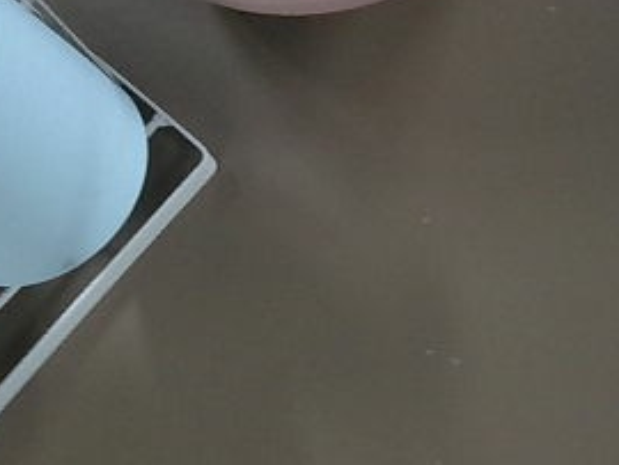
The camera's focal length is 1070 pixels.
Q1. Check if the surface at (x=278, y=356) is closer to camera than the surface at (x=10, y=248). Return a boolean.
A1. false

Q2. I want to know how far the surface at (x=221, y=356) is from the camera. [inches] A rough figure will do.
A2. 15

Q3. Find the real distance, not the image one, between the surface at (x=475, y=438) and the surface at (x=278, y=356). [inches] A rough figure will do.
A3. 3

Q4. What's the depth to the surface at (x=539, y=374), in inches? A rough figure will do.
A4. 15

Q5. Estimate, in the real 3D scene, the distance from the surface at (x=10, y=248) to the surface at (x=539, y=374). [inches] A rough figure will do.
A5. 7

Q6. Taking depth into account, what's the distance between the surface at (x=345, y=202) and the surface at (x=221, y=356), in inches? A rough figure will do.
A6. 3

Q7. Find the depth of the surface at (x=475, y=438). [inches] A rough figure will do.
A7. 15

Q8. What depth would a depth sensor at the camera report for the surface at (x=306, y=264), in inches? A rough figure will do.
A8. 16

